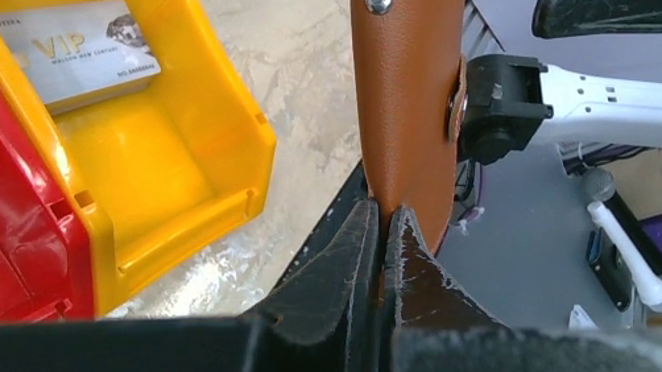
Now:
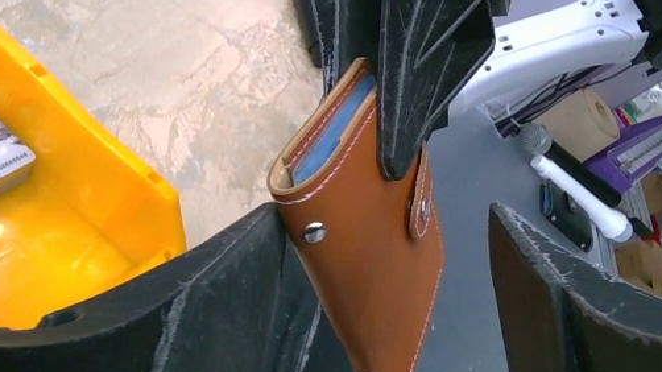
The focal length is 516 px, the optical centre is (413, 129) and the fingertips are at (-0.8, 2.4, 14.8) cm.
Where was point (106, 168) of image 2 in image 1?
[219, 97]
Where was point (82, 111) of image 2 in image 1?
[214, 39]
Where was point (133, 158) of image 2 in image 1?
[247, 96]
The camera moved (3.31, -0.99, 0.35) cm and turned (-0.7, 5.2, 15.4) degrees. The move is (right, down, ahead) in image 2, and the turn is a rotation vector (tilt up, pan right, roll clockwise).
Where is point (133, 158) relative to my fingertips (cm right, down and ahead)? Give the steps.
Same point in image 1: (247, 96)
Lens distortion: small
Corrected for the turn = (247, 96) rotated by (0.7, -5.2, -15.4) degrees = (190, 142)
Disparity in x = 190 − 133 = 57 px
Pixels from centre = 190 − 413 = -223 px
Depth = (focal length × move right − pixels from centre × move ahead) / disparity = (516 × 3.31 − (-223) × 0.35) / 57 = (1707.96 − (-78.05)) / 57 = 1786.01 / 57 = 31.3 cm
Right of the camera ≈ -17.1 cm
Down from the camera ≈ 1.8 cm
From the fingertips = (right, down, depth) − fingertips = (-17.1, 1.8, 31.3) − (-0.8, 2.4, 14.8) = (-16.3, -0.6, 16.5) cm
Between the fingers? no
